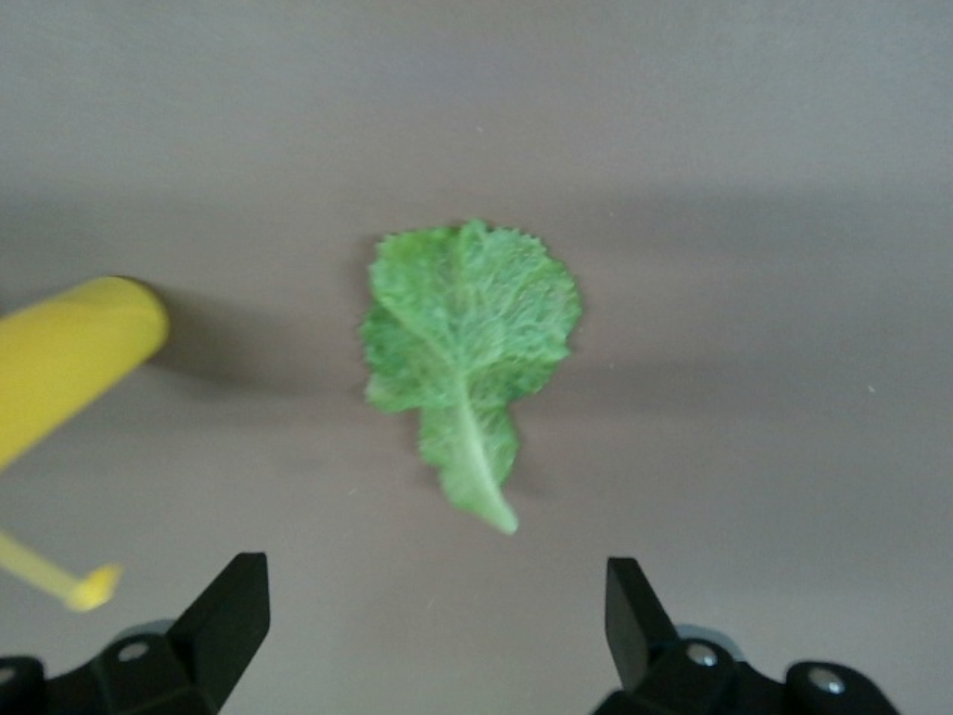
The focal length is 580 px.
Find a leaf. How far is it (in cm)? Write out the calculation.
Position in the image: (469, 343)
Edge pixels: (424, 458), (495, 226)
Apparent size = sqrt((495 - 424)**2 + (458 - 226)**2) = 243 px
Physical size ~ 13.6 cm
Depth = focal length * physical size / apparent size = 580 * 13.6 / 243 = 32.5 cm
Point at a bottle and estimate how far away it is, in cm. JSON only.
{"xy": [67, 365], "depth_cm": 23.2}
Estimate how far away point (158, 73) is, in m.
0.26
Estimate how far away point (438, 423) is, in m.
0.32
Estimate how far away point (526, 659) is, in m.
0.42
